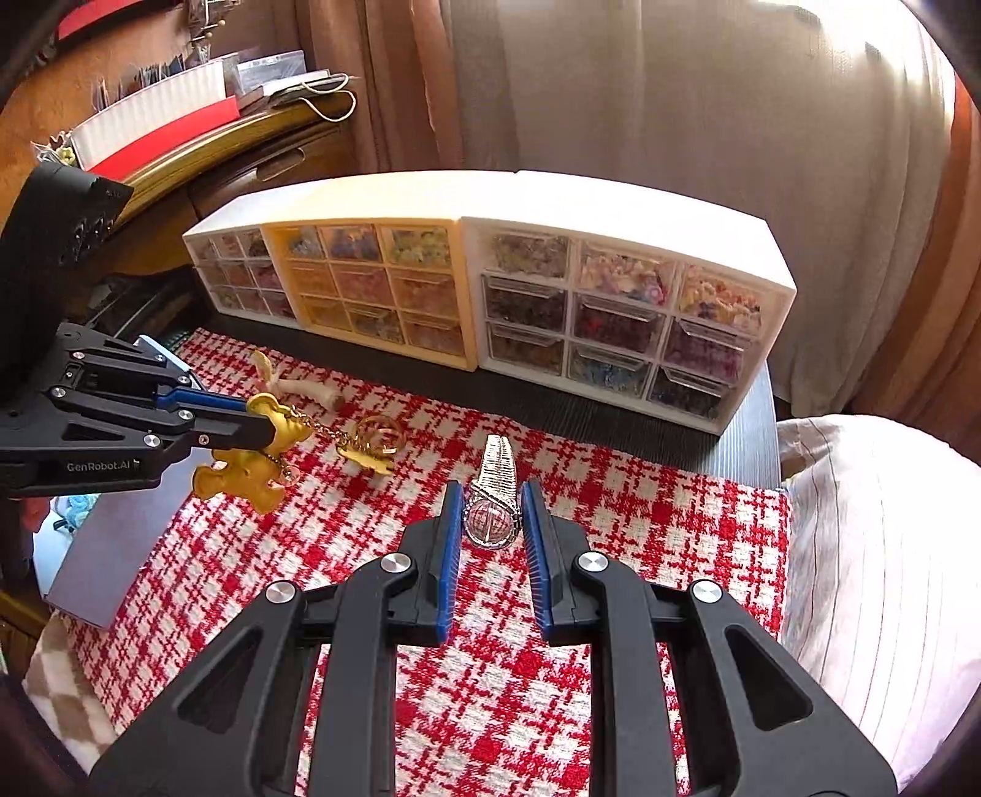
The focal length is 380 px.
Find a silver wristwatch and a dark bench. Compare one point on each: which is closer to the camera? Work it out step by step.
Silver wristwatch: pixel (492, 522), depth ≈ 11.5 cm
Dark bench: pixel (552, 411), depth ≈ 24.3 cm
Depths: 11.5 < 24.3
Closer: silver wristwatch
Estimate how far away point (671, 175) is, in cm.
64.5
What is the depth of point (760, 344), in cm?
16.3
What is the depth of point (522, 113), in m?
0.676
